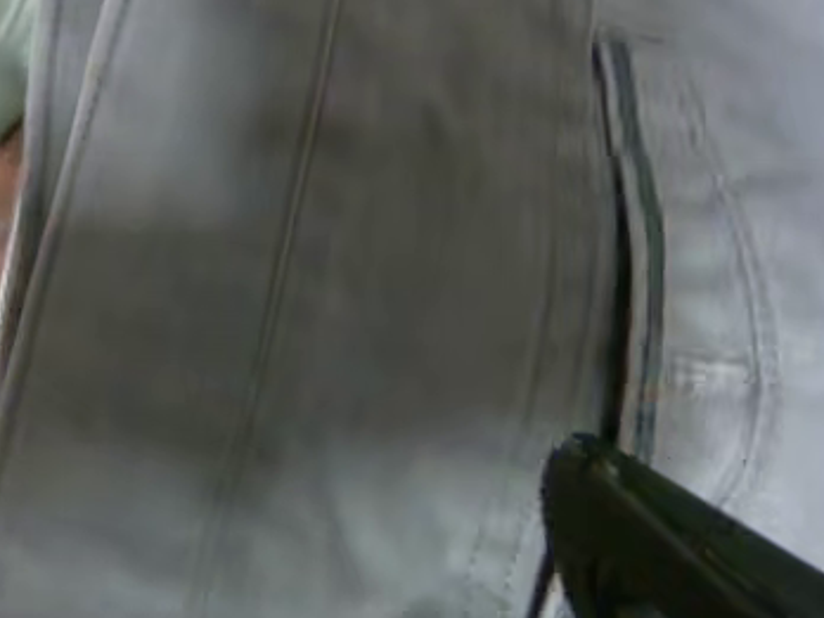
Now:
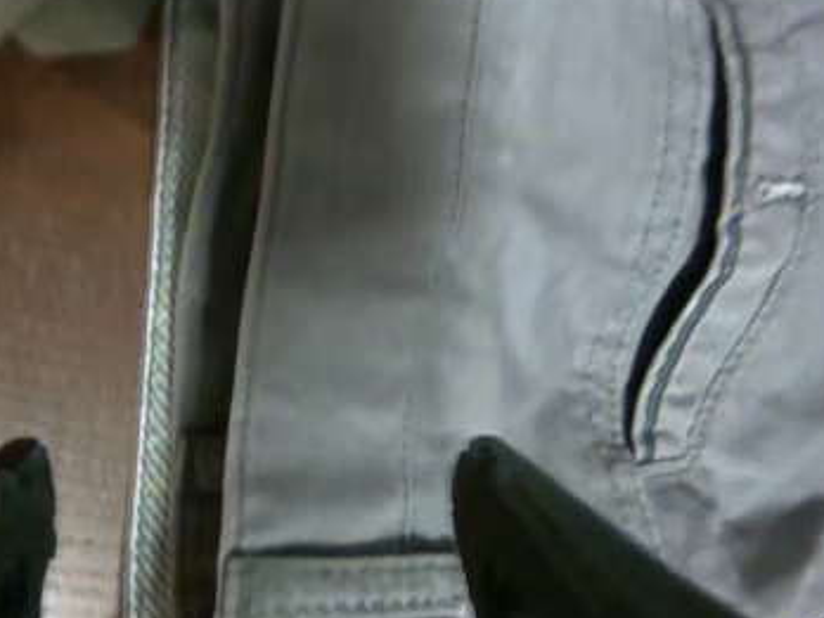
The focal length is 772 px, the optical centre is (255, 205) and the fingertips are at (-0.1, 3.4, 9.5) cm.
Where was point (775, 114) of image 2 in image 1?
[702, 285]
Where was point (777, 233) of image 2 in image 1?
[716, 425]
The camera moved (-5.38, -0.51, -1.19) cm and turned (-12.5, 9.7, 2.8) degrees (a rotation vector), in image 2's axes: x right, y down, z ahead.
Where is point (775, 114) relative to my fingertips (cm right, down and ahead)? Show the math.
In image 1: (702, 285)
Lens distortion: small
Without the rotation = (702, 285) rotated by (12.5, -9.7, -2.8) degrees = (542, 99)
Shift in x = 542 - 775 = -233 px
Pixels from centre = 542 - 255 = 287 px
Depth = (focal length * move right - pixels from centre * move ahead) / shift = (772 * (-5.38) - 287 * (-1.19)) / (-233) = (-4153.36 - (-341.53)) / (-233) = -3811.83 / (-233) = 16.4 cm
Right of the camera ≈ 11.2 cm
Down from the camera ≈ -2.0 cm
Offset = (right, down, depth) - fingertips = (11.2, -2.0, 16.4) - (-0.1, 3.4, 9.5) = (11.3, -5.4, 6.9) cm
Between the fingers? no
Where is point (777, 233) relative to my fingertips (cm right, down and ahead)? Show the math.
In image 1: (716, 425)
Lens distortion: small
Without the rotation = (716, 425) rotated by (12.5, -9.7, -2.8) degrees = (547, 224)
Shift in x = 547 - 777 = -230 px
Pixels from centre = 547 - 255 = 292 px
Depth = (focal length * move right - pixels from centre * move ahead) / shift = (772 * (-5.38) - 292 * (-1.19)) / (-230) = (-4153.36 - (-347.48)) / (-230) = -3805.88 / (-230) = 16.5 cm
Right of the camera = (x - centre x) * depth / focal length = (777 - 255) * 16.5 / 772 = 11.2 cm
Down from the camera = (y - centre y) * depth / focal length = (233 - 205) * 16.5 / 772 = 0.6 cm
Offset = (right, down, depth) - fingertips = (11.2, 0.6, 16.5) - (-0.1, 3.4, 9.5) = (11.3, -2.8, 7.0) cm
Between the fingers? no
